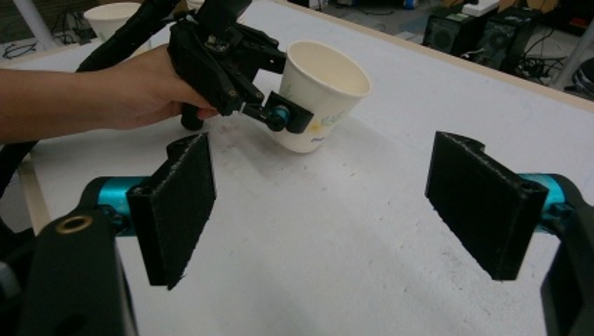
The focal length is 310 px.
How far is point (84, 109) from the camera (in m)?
0.261
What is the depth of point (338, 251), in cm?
22.4
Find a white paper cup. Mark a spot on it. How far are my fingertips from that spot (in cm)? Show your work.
Where the fingertips would meet: pixel (320, 185), depth ≈ 11.2 cm
White paper cup: pixel (320, 65), depth ≈ 28.2 cm
Ahead = object depth - fingertip depth = 28.2 - 11.2 = 17.0 cm
Right of the fingertips ≈ 1.3 cm
Down from the fingertips ≈ -10.2 cm
Total distance = √(ahead² + right² + down²) = √(17.0² + 1.3² + (-10.2)²) = 19.9 cm
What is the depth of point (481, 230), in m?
0.082
